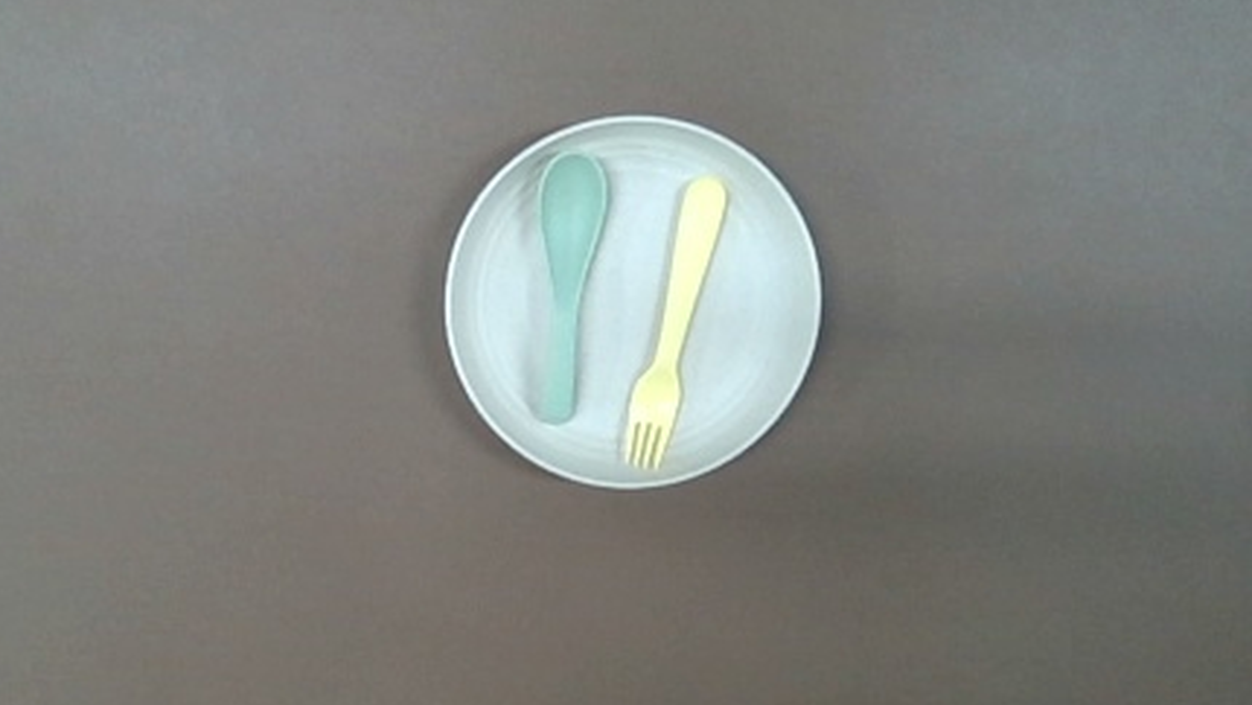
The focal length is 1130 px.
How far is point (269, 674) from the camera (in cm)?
66.8
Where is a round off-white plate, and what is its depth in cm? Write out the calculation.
Position in the image: (761, 304)
Opposite edges: (446, 302), (819, 302)
Apparent size = 819 - 446 = 373 px
Actual size ≈ 20.2 cm
Distance = focal length × actual size / apparent size = 1130 × 20.2 / 373 = 61.2 cm
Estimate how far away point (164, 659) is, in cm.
66.9
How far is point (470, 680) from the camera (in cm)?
66.4
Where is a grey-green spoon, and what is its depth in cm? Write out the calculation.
Position in the image: (572, 208)
Opposite edges: (546, 419), (579, 156)
Apparent size = √((579 - 546)² + (419 - 156)²) = 265 px
Actual size ≈ 14.5 cm
Distance = focal length × actual size / apparent size = 1130 × 14.5 / 265 = 61.8 cm
